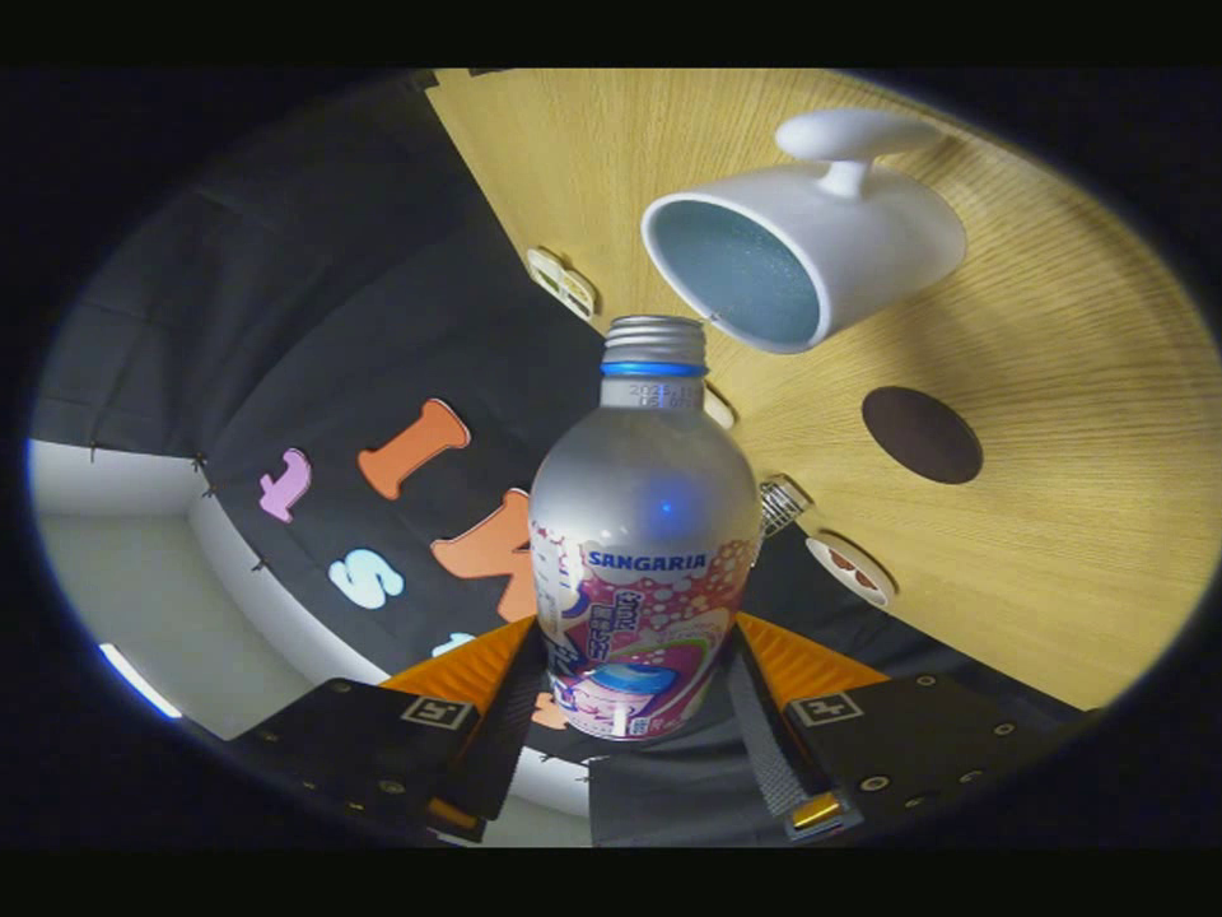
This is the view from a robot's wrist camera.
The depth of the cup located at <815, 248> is 0.076 m.
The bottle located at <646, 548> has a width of 0.059 m.
